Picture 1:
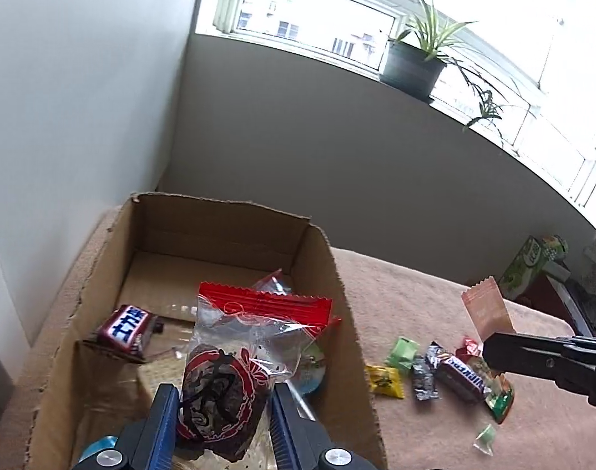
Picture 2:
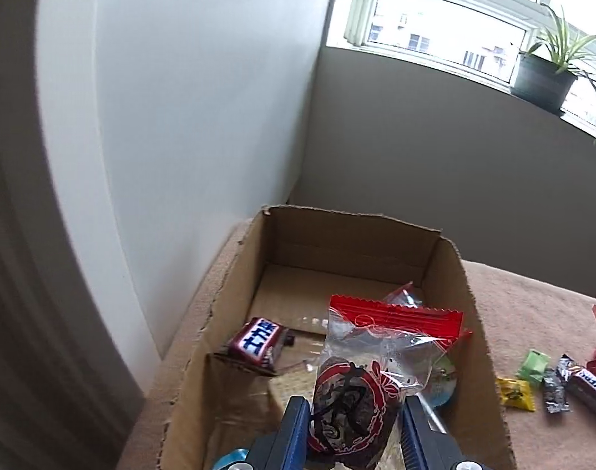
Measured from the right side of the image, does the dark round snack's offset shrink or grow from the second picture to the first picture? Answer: grow
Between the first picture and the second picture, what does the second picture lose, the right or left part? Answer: right
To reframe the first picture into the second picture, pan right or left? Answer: left
